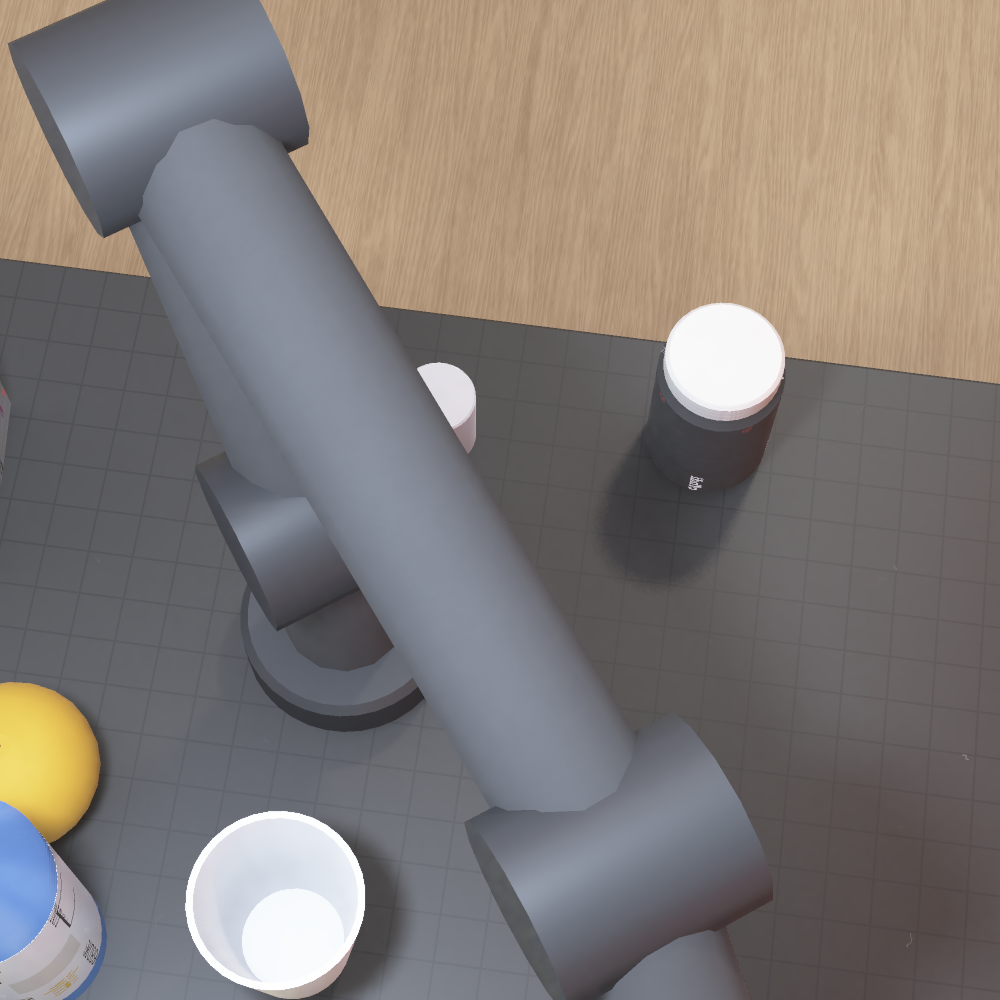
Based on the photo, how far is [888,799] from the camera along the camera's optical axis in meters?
1.043

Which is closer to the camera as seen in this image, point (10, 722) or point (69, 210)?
point (10, 722)

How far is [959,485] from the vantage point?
110.4 cm

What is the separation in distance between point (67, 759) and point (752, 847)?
36.9 centimetres

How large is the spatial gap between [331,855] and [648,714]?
0.185m

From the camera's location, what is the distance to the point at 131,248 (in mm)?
1935

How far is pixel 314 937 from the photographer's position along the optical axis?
3.323 ft

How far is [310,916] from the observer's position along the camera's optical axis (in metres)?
1.016

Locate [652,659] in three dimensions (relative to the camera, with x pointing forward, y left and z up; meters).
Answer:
(1.068, -0.075, -0.078)

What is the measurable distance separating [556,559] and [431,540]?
1.108 feet

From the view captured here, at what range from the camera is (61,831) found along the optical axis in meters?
0.998

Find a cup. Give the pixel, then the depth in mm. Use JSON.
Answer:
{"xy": [276, 903], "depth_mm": 1018}

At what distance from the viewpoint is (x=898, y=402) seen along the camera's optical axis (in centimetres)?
112.0

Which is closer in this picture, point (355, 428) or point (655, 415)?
point (355, 428)

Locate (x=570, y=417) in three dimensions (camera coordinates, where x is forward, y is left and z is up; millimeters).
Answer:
(1116, -36, 42)

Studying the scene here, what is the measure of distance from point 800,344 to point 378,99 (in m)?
0.448

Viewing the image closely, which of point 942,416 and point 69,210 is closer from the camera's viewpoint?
point 942,416

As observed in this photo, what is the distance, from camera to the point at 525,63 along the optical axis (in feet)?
6.592
